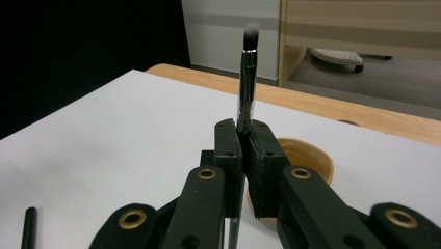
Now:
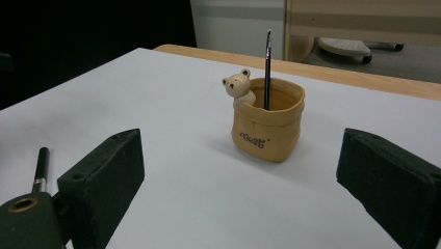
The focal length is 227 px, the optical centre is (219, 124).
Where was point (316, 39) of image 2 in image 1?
[309, 47]
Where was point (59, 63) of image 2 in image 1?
[45, 77]
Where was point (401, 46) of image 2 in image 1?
[391, 56]
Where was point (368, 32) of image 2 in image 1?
[362, 44]
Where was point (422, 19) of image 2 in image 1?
[415, 33]
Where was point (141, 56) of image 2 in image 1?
[135, 80]
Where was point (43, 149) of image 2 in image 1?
[30, 210]
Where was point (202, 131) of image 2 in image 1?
hidden
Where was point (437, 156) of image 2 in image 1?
out of view
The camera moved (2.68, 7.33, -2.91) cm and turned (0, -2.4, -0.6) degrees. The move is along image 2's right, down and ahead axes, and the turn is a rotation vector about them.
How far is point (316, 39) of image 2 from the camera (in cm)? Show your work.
Match in image 1: (309, 47)
Lens distortion: small
Corrected for the turn = (309, 47) rotated by (0, 2.4, 0.6) degrees = (321, 47)
Parallax in y = 47 - 39 = 8 px, too small to triangulate
Depth ≈ 191.8 cm
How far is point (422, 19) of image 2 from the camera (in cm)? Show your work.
Match in image 1: (415, 33)
Lens distortion: small
Corrected for the turn = (415, 33) rotated by (0, 2.4, 0.6) degrees = (433, 32)
Parallax in y = 32 - 19 = 13 px
Pixels from centre = 32 - 124 = -92 px
Depth = (focal length × move down - pixels from centre × move ahead) / parallax = (227 × 7.33 - (-92) × (-2.91)) / 13 = (1663.91 - 267.72) / 13 = 1396.19 / 13 = 107.4 cm
